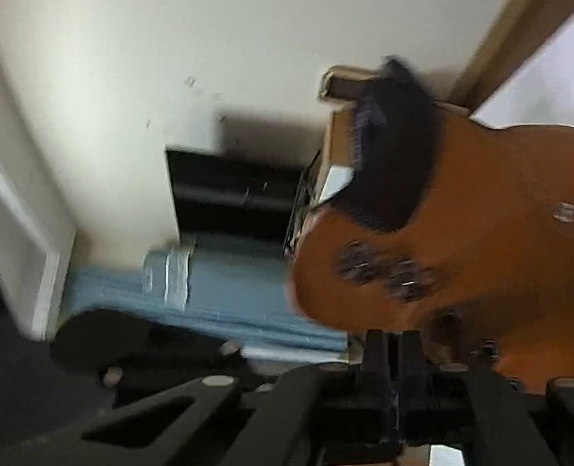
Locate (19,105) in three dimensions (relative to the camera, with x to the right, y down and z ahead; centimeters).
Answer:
(-169.1, -75.5, 291.9)

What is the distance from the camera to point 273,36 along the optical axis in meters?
2.193

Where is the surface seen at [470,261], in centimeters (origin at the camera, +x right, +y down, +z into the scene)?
(6.4, 1.0, 17.8)

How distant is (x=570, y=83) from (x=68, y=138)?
3389mm

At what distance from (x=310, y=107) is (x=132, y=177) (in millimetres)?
1570

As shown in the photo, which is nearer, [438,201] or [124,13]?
[438,201]

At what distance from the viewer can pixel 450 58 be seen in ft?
7.069

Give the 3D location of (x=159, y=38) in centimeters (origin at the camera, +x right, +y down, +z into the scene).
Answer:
(-61.9, -88.3, 228.8)

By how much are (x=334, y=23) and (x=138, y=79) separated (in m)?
1.096

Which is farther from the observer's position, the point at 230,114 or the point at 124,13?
the point at 230,114

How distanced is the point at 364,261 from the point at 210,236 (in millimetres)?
3690

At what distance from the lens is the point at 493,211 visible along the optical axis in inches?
7.01

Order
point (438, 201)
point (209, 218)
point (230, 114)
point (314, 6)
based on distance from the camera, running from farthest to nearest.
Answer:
point (209, 218), point (230, 114), point (314, 6), point (438, 201)

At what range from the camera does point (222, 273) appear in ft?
13.405

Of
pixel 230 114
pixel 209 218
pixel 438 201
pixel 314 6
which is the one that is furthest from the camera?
pixel 209 218

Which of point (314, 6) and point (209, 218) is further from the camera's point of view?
point (209, 218)

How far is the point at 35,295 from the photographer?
14.189ft

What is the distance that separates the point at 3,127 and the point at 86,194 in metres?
1.055

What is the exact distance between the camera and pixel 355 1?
76.53 inches

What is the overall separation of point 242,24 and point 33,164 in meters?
2.183

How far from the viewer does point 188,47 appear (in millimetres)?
2331

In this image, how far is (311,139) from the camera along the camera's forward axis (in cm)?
288.0

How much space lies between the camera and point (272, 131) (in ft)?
9.408
